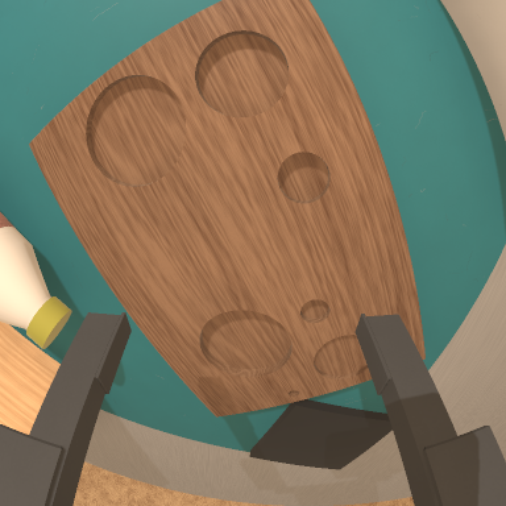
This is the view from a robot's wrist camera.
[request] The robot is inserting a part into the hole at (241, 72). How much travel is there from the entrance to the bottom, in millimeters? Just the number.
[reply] 5
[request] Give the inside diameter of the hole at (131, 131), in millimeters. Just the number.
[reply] 50
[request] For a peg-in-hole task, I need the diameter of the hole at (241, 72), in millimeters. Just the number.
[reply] 37
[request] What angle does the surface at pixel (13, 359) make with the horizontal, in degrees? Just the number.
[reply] 90
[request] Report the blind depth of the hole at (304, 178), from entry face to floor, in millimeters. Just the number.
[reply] 5
